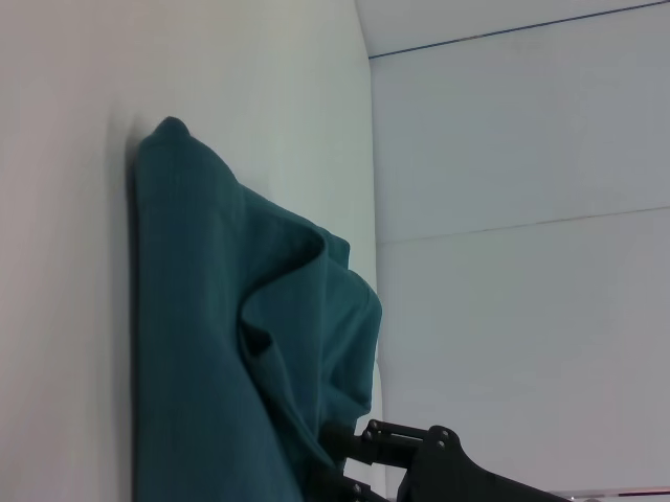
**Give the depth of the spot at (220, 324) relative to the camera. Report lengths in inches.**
9.9 in.

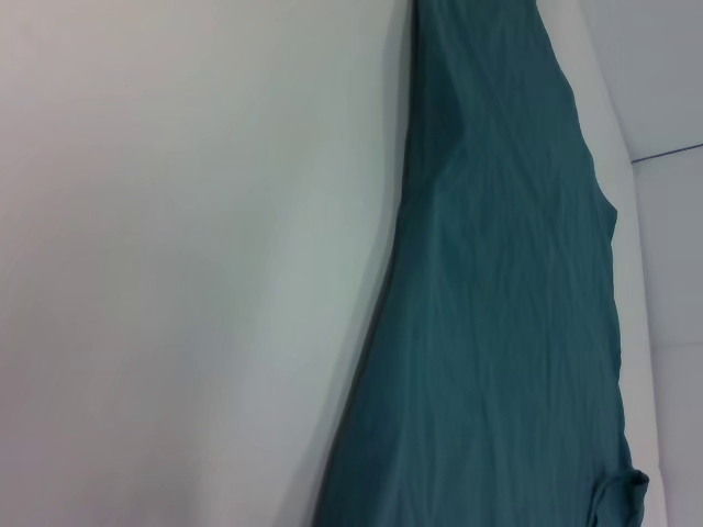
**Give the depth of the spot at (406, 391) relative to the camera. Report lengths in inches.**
10.5 in.

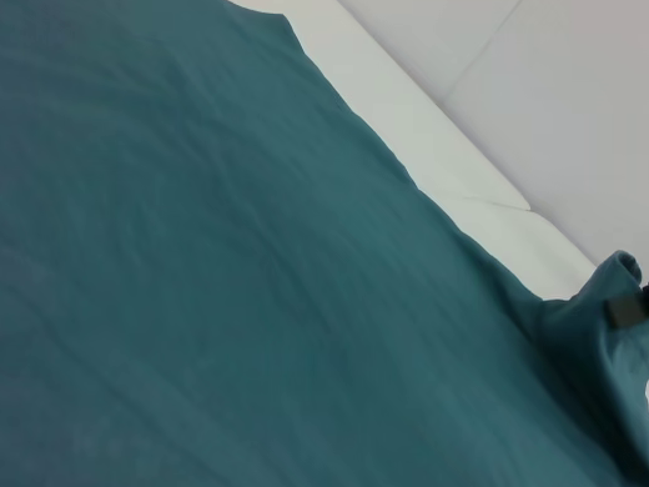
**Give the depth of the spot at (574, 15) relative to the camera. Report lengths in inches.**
34.5 in.

